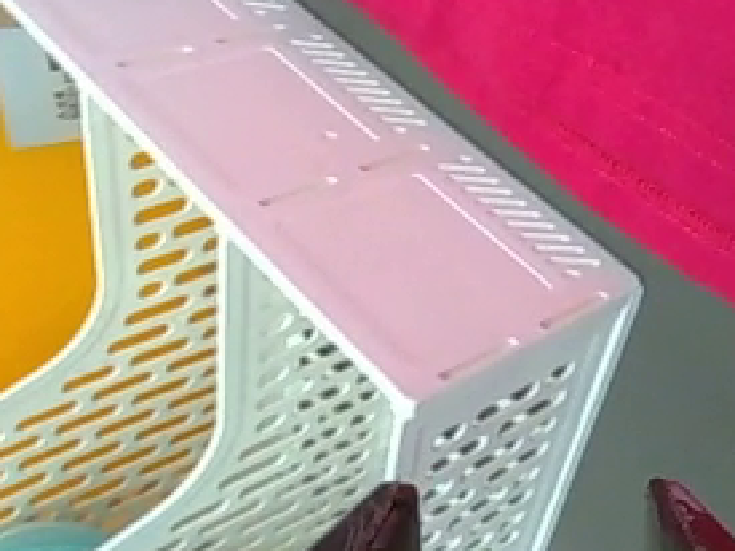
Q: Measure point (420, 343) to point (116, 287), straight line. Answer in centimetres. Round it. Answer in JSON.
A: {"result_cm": 17}
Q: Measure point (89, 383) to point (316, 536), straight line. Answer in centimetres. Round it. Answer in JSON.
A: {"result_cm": 11}
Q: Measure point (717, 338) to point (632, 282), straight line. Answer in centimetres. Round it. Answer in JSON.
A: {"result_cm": 3}
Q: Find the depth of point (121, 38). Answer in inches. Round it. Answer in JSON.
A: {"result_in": 14}
